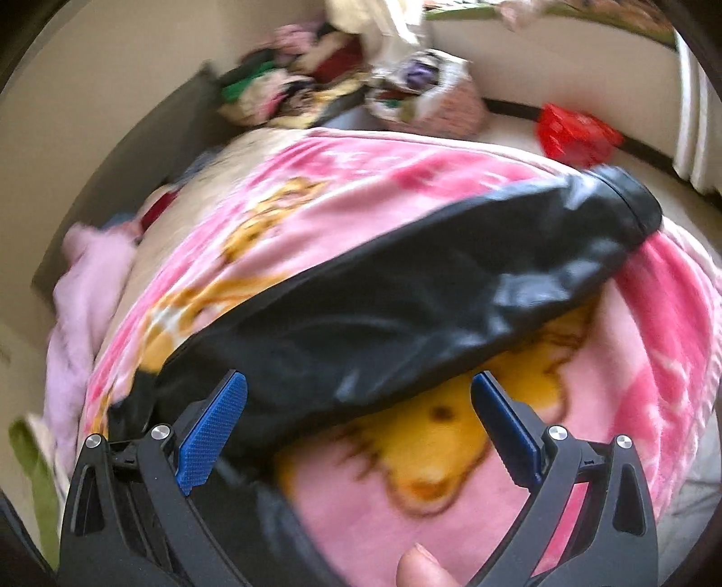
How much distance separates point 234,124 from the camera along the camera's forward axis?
144.9cm

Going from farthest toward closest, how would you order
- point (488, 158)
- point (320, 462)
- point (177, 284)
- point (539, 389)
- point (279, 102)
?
point (279, 102) → point (177, 284) → point (488, 158) → point (320, 462) → point (539, 389)

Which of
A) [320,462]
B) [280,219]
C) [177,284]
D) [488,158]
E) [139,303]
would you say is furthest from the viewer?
[139,303]

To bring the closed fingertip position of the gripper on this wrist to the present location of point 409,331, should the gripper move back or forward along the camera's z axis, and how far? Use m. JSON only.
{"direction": "forward", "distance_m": 0.051}

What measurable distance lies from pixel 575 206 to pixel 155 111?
2.172 metres

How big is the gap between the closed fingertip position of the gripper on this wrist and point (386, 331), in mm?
61

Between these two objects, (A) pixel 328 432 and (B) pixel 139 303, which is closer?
(A) pixel 328 432

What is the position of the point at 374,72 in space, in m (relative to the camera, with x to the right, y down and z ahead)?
(0.085, -1.212, 1.138)

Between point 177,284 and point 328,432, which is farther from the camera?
point 177,284

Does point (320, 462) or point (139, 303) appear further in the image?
point (139, 303)

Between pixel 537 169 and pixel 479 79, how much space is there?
1393mm

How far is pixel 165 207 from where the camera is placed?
4.028 feet

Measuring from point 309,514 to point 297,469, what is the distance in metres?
0.036

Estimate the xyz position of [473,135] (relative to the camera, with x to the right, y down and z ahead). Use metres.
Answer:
(0.566, -0.798, 1.125)

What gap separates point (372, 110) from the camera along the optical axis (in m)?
1.200

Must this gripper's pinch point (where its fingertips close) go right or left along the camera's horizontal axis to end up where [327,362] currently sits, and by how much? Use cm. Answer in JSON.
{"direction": "left", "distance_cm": 2.3}

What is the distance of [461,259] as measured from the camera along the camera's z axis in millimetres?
182

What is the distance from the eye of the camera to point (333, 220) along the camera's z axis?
0.323 metres

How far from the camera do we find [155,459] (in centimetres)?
5.0

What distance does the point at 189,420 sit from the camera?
73 mm

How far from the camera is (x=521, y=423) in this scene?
0.230 feet

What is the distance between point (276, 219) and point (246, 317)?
0.202 metres

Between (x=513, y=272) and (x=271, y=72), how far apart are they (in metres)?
1.597

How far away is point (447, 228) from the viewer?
0.620 feet

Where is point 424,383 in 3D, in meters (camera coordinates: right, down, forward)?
(0.038, 0.051, 0.154)

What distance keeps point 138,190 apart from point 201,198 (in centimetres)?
102.1

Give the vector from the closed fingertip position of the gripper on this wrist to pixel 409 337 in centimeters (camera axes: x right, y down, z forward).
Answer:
(3.2, -1.0, 4.9)
